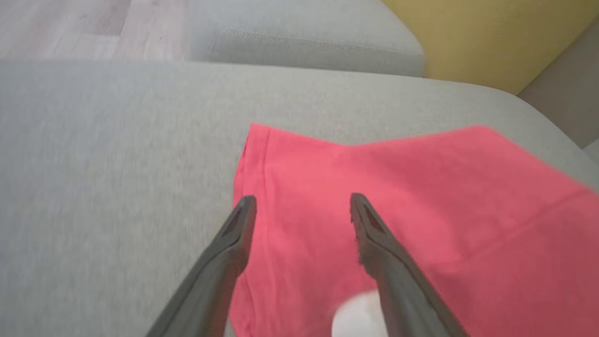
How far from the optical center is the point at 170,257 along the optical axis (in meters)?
0.148

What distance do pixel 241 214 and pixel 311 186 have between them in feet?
0.325

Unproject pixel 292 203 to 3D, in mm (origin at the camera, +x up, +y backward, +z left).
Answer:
(-25, -173, 5)

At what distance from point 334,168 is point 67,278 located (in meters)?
0.190

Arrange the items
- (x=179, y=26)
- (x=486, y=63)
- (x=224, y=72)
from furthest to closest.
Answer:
(x=179, y=26) → (x=486, y=63) → (x=224, y=72)

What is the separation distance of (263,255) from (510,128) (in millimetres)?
437

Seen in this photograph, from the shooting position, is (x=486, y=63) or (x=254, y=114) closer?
(x=254, y=114)

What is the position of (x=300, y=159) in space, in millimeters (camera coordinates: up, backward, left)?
(7, -212, -1)

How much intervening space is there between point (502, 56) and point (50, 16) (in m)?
1.525

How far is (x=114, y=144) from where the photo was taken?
190mm

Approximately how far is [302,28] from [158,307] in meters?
0.526

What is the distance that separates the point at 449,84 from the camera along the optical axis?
1.452 feet

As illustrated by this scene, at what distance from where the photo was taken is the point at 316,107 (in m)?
0.280

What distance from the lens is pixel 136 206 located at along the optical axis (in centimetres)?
16.3

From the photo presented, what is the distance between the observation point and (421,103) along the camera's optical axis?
34.6cm

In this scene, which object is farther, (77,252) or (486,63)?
(486,63)

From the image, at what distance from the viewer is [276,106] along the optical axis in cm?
26.5

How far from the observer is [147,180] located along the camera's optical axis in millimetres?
177

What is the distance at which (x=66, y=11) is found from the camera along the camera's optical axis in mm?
954

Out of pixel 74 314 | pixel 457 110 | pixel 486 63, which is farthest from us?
pixel 486 63

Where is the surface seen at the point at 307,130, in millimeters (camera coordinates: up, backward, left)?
(38, -248, -8)

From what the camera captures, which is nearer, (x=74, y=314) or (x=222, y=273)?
(x=222, y=273)

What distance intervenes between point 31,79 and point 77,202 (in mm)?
167
